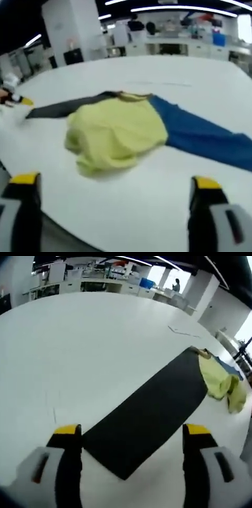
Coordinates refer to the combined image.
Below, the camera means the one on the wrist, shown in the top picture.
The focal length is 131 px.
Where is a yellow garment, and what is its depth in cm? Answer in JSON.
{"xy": [114, 131], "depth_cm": 27.5}
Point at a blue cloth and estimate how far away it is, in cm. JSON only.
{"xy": [214, 138], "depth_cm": 23.7}
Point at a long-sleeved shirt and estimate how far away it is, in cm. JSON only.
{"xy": [61, 108], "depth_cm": 51.1}
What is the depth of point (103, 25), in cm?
488.5
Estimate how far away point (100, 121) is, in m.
0.291
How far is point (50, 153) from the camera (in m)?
0.315
